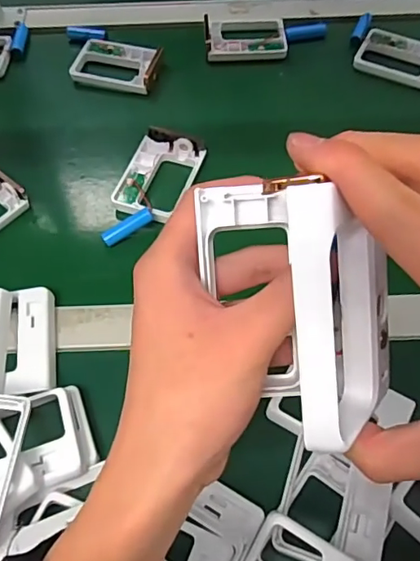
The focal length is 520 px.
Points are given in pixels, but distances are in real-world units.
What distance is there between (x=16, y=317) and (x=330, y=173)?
1.110ft

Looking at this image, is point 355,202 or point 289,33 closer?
point 355,202

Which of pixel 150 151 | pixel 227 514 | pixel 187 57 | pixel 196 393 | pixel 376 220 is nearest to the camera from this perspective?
pixel 376 220

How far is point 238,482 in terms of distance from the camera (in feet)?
1.22

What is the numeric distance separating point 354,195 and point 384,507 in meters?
0.26

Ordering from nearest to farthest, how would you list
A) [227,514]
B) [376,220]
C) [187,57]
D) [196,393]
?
[376,220] → [196,393] → [227,514] → [187,57]

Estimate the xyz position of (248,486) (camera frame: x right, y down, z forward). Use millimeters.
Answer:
(27, 145, 367)

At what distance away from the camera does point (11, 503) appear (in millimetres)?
329

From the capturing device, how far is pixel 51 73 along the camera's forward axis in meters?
0.63

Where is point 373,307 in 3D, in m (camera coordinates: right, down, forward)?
(0.063, 0.010, 0.203)

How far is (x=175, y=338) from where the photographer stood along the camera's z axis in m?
0.20

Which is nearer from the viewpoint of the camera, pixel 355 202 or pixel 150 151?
pixel 355 202

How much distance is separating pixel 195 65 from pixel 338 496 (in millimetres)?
494

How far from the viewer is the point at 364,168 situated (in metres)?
0.16

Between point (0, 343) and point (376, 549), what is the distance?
30.4cm

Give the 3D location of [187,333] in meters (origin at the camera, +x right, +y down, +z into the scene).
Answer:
(-0.008, 0.020, 0.199)

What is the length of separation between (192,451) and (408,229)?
10.7 centimetres

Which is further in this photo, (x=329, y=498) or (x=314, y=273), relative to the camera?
(x=329, y=498)

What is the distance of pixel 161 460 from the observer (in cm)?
18.9

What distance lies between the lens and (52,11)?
27.11 inches

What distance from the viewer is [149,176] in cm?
53.4

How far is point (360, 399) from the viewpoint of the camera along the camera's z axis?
0.21 metres

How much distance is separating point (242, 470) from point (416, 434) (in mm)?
217
